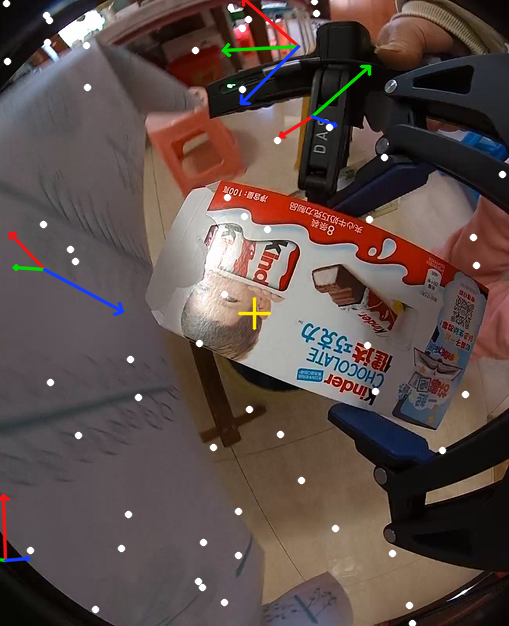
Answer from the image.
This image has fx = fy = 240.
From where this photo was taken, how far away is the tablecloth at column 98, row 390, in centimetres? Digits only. 7.4
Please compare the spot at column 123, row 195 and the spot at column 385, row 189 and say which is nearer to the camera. spot at column 385, row 189
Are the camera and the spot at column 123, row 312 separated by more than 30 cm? no
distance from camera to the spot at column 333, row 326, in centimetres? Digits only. 9.3
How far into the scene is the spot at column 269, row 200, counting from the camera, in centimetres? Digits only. 9.7
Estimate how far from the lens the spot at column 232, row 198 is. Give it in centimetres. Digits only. 10.0
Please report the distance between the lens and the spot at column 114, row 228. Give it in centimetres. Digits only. 11.6
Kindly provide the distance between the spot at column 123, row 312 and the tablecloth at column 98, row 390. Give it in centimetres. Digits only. 4.6
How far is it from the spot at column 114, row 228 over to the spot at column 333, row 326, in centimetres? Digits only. 13.1
